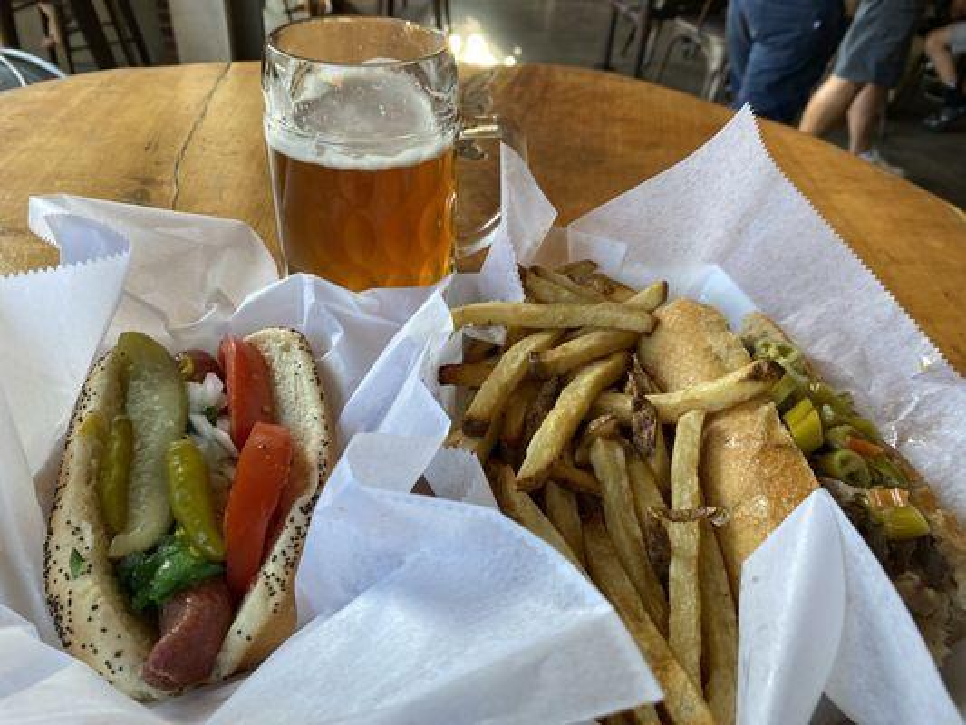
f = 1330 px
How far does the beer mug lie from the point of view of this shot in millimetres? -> 572 millimeters
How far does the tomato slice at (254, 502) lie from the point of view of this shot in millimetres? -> 506 millimeters
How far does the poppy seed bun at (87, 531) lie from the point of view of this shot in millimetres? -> 503 millimeters
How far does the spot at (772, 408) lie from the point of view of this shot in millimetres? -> 534 millimeters
